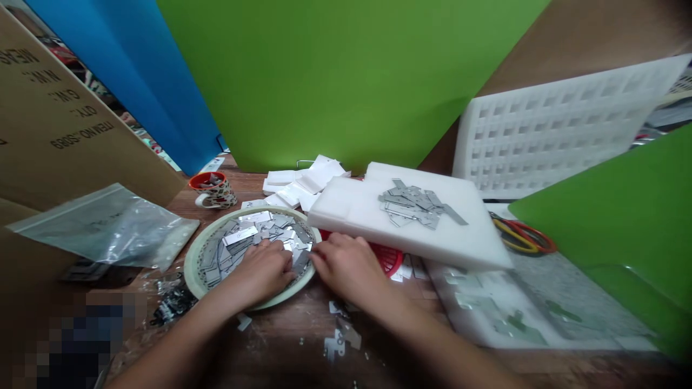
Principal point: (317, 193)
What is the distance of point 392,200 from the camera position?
34.7 centimetres

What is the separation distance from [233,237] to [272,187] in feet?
0.70

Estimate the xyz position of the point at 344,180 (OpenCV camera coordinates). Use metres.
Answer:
(0.064, -0.039, 0.397)

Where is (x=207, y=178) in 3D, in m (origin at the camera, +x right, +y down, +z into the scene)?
(-0.279, -0.050, 0.433)

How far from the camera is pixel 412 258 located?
390 millimetres

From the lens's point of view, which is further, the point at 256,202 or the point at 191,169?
the point at 191,169

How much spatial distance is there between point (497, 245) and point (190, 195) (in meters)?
0.76

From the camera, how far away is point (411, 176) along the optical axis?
0.43 meters

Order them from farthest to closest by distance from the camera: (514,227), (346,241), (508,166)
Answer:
(508,166), (514,227), (346,241)

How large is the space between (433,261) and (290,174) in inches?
18.22

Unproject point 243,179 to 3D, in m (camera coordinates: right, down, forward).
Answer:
(-0.252, -0.062, 0.582)

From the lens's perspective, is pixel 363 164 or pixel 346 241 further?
pixel 363 164

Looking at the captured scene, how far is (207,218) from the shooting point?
461mm

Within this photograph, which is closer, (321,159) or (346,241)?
(346,241)

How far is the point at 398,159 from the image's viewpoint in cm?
56.9

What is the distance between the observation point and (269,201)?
18.46 inches

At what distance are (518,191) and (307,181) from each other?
57.1cm

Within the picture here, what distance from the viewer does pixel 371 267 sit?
8.65 inches

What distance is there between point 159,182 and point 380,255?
2.009 feet

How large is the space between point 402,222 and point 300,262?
0.689ft

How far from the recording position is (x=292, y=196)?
1.533ft

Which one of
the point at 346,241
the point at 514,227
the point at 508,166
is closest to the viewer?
the point at 346,241

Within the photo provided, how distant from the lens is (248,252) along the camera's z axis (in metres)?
0.28
